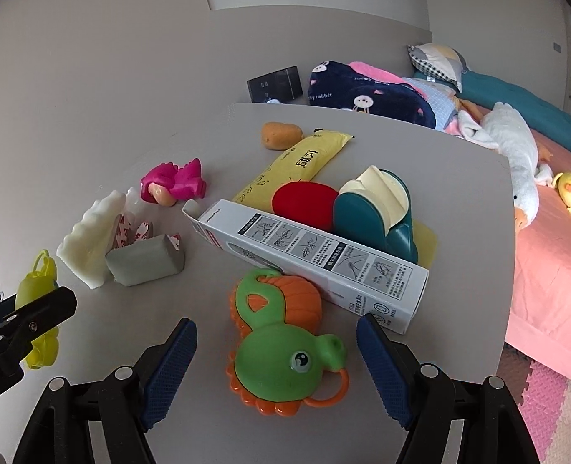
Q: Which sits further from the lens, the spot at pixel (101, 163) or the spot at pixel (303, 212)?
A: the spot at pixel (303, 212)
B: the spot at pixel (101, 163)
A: B
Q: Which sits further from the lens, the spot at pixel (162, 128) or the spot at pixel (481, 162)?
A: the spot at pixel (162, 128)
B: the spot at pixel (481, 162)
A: A
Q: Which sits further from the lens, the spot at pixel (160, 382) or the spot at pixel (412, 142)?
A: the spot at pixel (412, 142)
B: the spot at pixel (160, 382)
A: A
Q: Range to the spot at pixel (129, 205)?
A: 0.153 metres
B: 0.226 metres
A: B
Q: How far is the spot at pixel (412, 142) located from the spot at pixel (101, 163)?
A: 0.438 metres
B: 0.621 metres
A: A
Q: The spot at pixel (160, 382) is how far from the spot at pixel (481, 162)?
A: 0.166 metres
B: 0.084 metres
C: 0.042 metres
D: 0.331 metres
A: D
